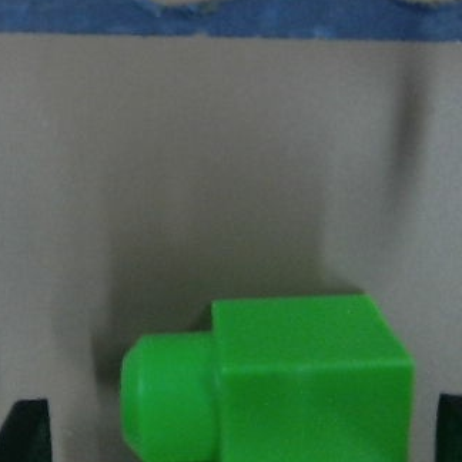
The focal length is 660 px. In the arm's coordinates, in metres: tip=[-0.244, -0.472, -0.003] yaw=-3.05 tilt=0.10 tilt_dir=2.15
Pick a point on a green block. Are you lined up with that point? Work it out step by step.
Green block: pixel (268, 415)
Where the gripper would land: (239, 415)
Gap right in the image ≈ 0.002 m
Gap up in the image ≈ 0.018 m
Image right, in the arm's axes = (cos(yaw), sin(yaw)) = (cos(-3.05), sin(-3.05)) = (-0.996, -0.091)
Image up, in the arm's axes = (-sin(yaw), cos(yaw)) = (0.091, -0.996)
Move = gap right × image right + gap up × image up = 0.002 × (-0.996, -0.091) + 0.018 × (0.091, -0.996) = (0.000, -0.018) m
Target = tip + move = (-0.244, -0.472) + (0.000, -0.018) = (-0.244, -0.490) m
Distance to move = √(0.000² + (-0.018)²) = 0.018 m
Lined up (within 0.02 m)? 0.018 < 0.02, so yes
